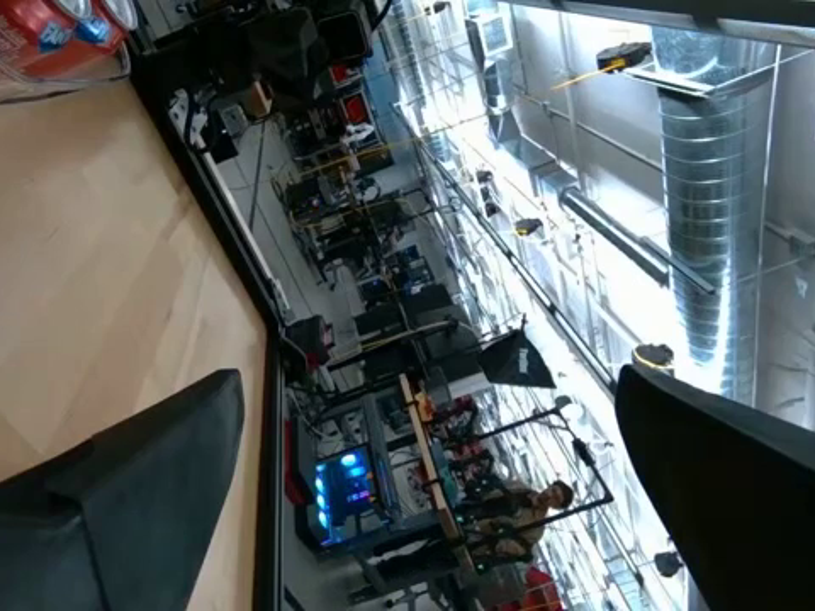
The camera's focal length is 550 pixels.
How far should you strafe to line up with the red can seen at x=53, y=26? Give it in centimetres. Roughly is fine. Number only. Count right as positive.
-14
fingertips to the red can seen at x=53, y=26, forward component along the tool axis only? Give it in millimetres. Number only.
154
